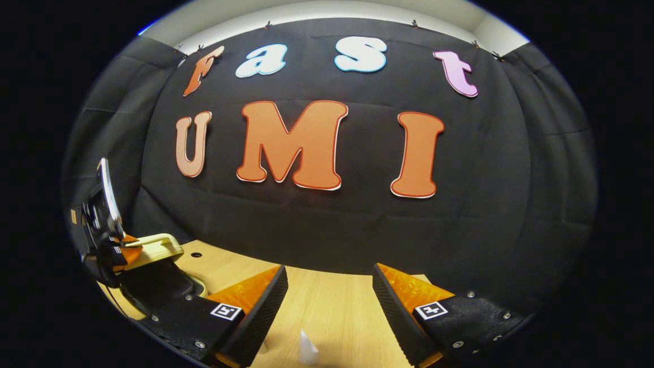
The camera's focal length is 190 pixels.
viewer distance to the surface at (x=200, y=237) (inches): 26.4
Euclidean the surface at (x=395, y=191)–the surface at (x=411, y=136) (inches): 7.9
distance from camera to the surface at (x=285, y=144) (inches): 21.2
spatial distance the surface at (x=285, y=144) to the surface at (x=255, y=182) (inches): 6.9
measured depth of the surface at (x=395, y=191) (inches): 20.9
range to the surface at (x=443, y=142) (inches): 19.4
